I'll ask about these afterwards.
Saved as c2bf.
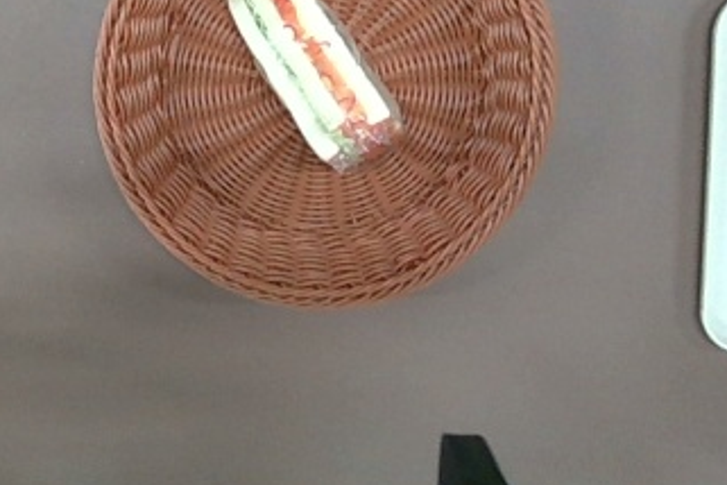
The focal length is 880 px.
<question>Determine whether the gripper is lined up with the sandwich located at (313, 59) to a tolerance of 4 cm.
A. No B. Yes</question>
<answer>A. No</answer>
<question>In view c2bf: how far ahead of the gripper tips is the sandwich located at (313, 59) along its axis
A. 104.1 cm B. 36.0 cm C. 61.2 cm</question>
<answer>B. 36.0 cm</answer>
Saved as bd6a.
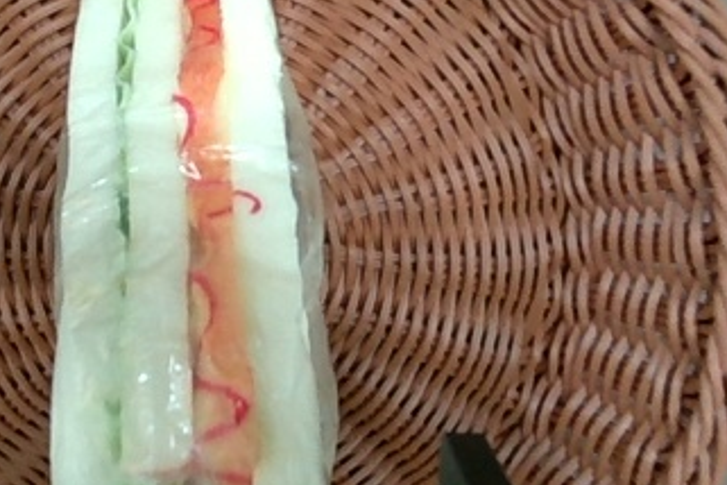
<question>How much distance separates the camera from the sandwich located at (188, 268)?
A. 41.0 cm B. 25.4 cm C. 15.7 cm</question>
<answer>C. 15.7 cm</answer>
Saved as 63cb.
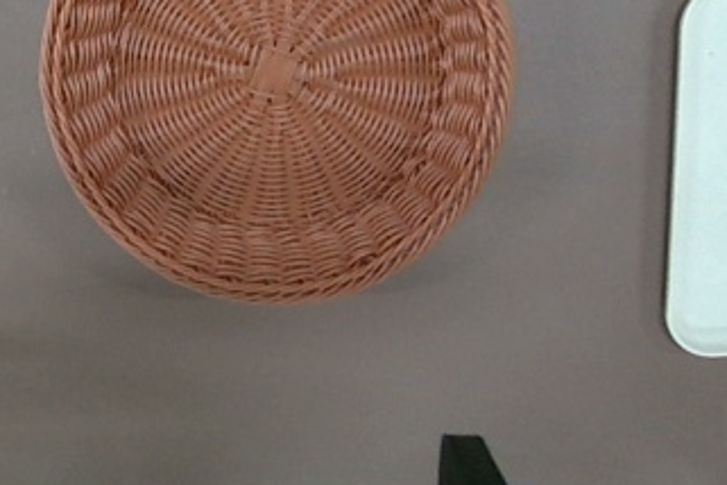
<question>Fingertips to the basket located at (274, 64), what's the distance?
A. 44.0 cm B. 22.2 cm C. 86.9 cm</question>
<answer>A. 44.0 cm</answer>
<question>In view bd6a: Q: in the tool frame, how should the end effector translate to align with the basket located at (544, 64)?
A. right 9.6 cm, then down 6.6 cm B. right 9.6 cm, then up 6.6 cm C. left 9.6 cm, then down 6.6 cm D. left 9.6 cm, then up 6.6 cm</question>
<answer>B. right 9.6 cm, then up 6.6 cm</answer>
